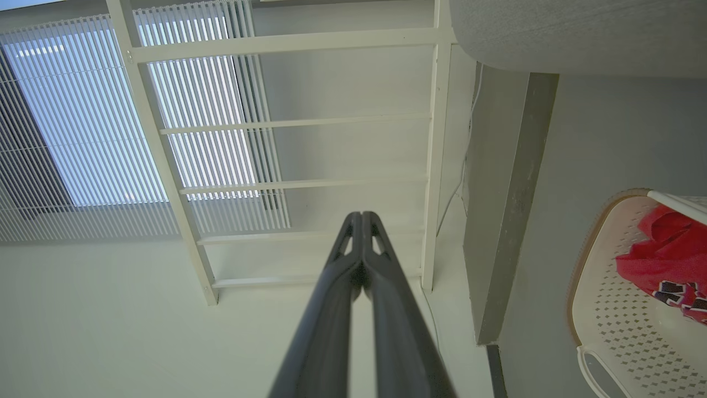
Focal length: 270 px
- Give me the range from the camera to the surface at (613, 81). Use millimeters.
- about 470 millimeters
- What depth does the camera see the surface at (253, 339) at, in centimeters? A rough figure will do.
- about 103 centimeters
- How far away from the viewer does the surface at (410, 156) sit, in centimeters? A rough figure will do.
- about 109 centimeters
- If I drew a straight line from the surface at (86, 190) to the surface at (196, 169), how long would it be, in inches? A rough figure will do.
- about 29 inches
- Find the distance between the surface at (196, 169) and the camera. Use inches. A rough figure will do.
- about 38 inches
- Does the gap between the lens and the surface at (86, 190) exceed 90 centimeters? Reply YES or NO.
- YES
